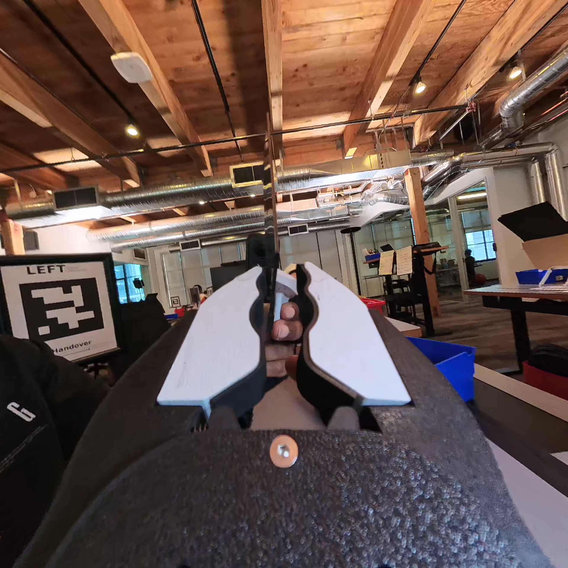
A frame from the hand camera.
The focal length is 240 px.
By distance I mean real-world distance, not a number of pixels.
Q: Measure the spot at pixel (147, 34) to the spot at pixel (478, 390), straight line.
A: ~343 cm
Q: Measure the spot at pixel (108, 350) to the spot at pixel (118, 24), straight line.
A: ~257 cm
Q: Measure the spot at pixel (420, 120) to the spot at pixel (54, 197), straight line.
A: ~585 cm
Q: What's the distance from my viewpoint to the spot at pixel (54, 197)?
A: ~356 cm
